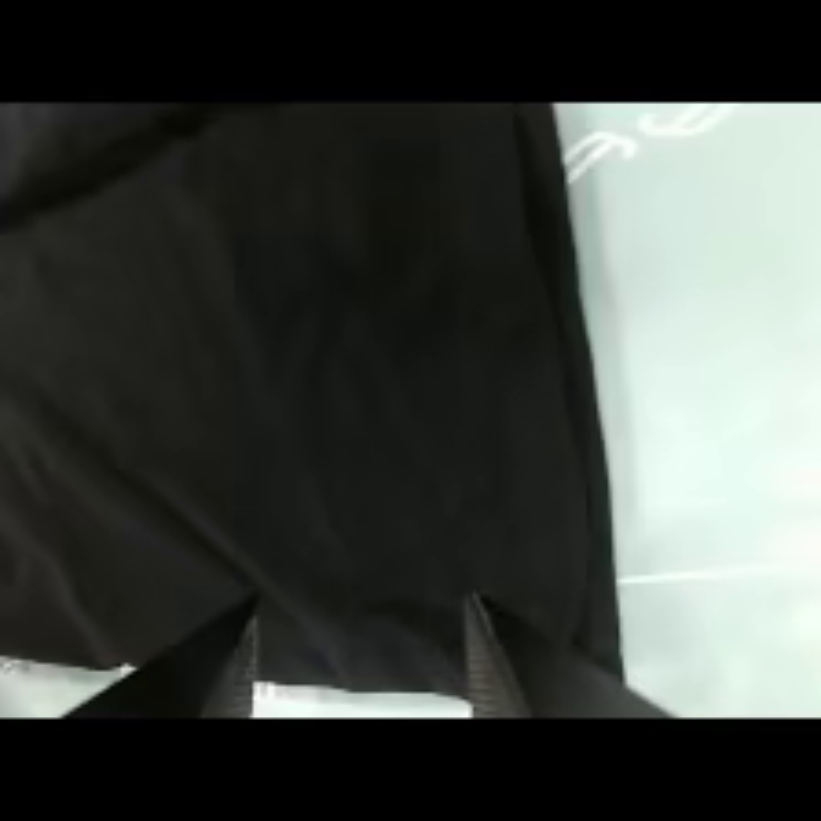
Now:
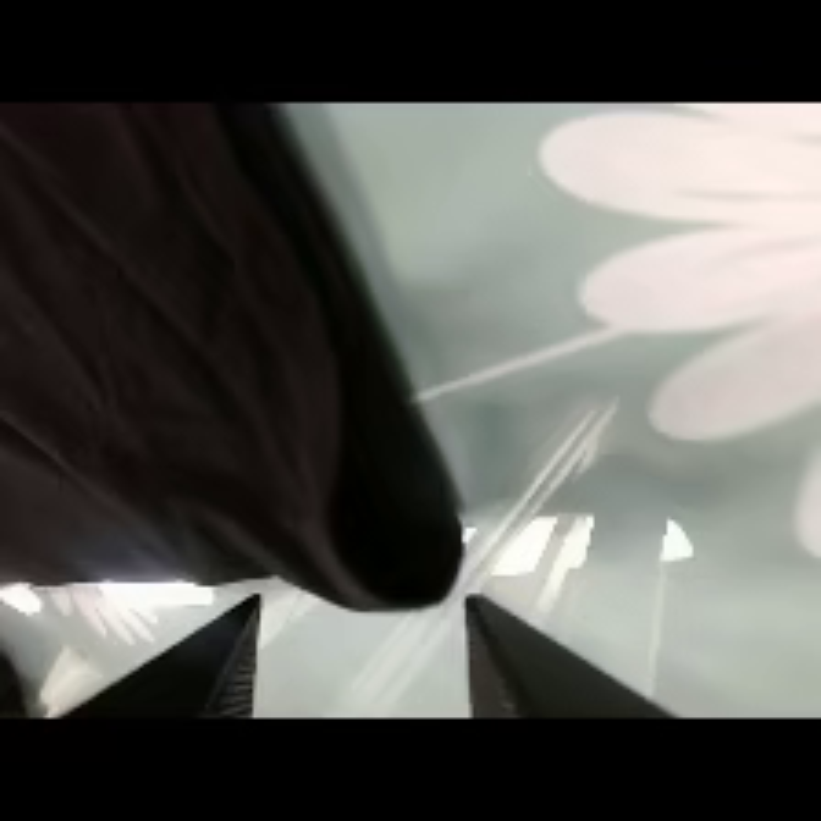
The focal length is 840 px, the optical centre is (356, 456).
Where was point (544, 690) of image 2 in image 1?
on the gripper
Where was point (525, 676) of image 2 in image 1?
on the gripper
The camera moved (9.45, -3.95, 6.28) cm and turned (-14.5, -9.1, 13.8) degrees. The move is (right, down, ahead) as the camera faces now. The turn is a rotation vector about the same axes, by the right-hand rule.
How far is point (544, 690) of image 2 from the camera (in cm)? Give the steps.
In image 1: it moves with the camera, so can't triangulate
Estimated depth ≈ 14.2 cm
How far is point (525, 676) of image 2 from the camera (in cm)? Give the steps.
In image 1: it moves with the camera, so can't triangulate
Estimated depth ≈ 15.0 cm
